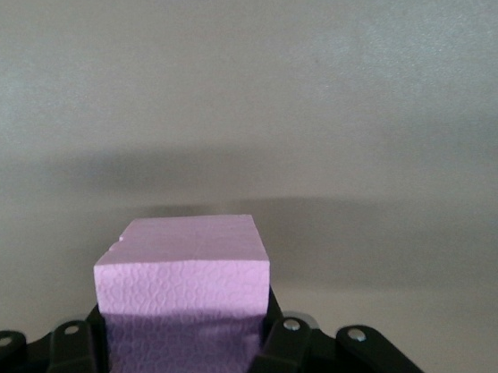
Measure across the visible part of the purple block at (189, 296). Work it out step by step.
True size ≈ 5.7 cm
Edge pixels: (97, 296), (267, 296)
Size in the image = 267 − 97 = 170 px
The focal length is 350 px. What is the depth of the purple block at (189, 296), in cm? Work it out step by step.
Distance from the camera = focal length × true size ÷ size in the image = 350 × 5.7 ÷ 170 = 11.7 cm
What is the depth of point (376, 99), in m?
0.22
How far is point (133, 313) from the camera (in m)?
0.12
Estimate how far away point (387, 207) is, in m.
0.23
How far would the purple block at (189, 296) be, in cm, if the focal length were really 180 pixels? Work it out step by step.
Distance from the camera = focal length × true size ÷ size in the image = 180 × 5.7 ÷ 170 = 6.0 cm
